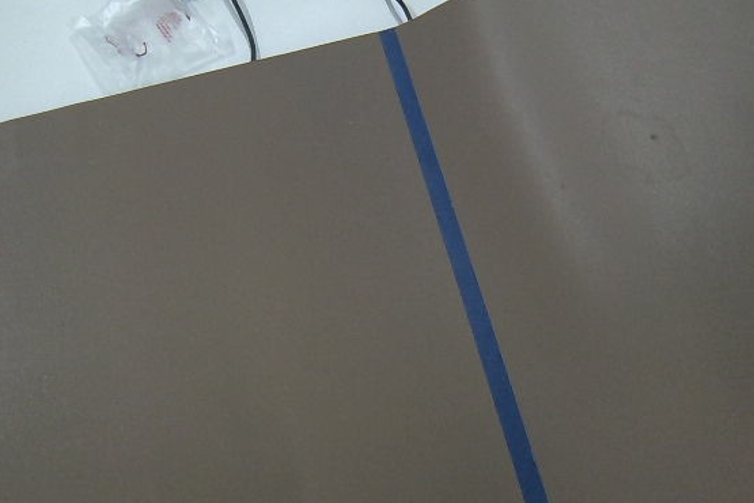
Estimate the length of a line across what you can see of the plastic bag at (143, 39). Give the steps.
Physical size ~ 10.0 cm
Endpoints: (90, 70), (194, 11)
Apparent size = sqrt((194 - 90)**2 + (70 - 11)**2) = 120 px
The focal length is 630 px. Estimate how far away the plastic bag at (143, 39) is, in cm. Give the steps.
Depth = focal length * physical size / apparent size = 630 * 10.0 / 120 = 52.5 cm
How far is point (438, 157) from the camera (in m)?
0.348
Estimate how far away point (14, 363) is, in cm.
32.7
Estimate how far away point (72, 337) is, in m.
0.330
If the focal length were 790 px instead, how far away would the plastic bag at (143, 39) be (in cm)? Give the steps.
Depth = focal length * physical size / apparent size = 790 * 10.0 / 120 = 65.8 cm
